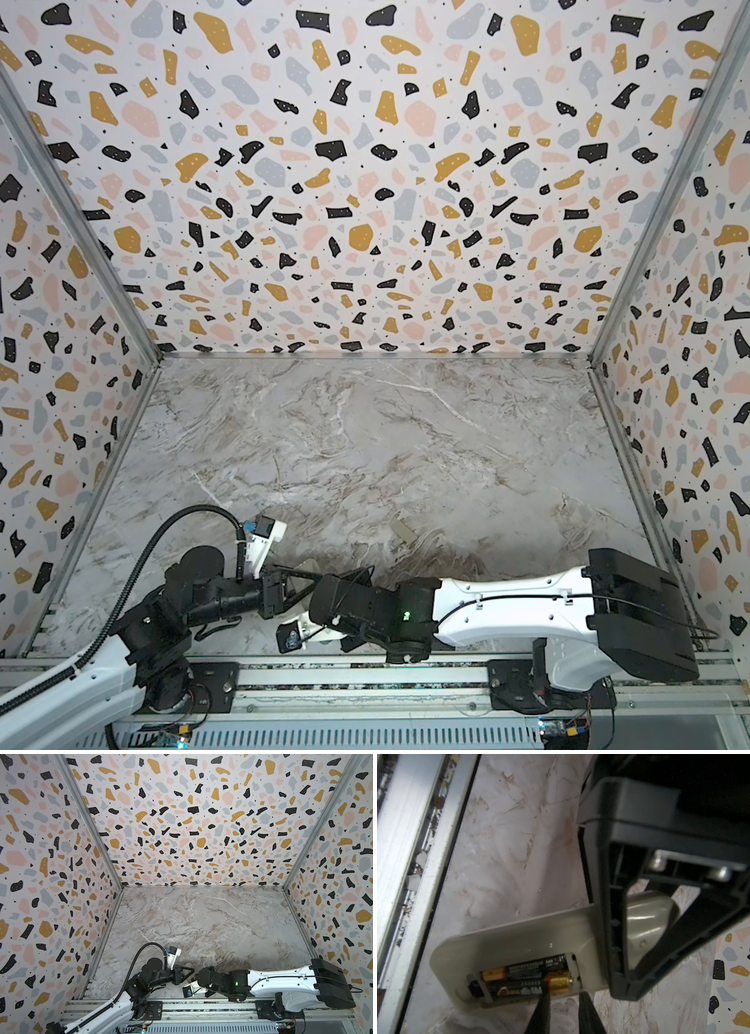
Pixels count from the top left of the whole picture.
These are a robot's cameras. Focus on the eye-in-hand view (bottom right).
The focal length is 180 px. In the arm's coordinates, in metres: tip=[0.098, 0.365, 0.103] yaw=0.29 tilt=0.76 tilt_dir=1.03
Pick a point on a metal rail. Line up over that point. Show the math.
Metal rail: at (386, 882)
Spot straight below the gripper: (563, 1002)
Offset right in the image ≈ -0.082 m
Offset up in the image ≈ 0.063 m
Image right, in the arm's axes = (cos(yaw), sin(yaw)) = (cos(0.29), sin(0.29)) = (0.958, 0.286)
Image up, in the arm's axes = (-sin(yaw), cos(yaw)) = (-0.286, 0.958)
Move = offset right × image right + offset up × image up = -0.082 × (0.958, 0.286) + 0.063 × (-0.286, 0.958) = (-0.097, 0.037) m
New position = tip + move = (0.098, 0.365) + (-0.097, 0.037) = (0.001, 0.402) m
Distance to move = √((-0.097)² + 0.037²) = 0.104 m
Lined up before the move (within 0.02 m)? 0.104 ≥ 0.02, so no
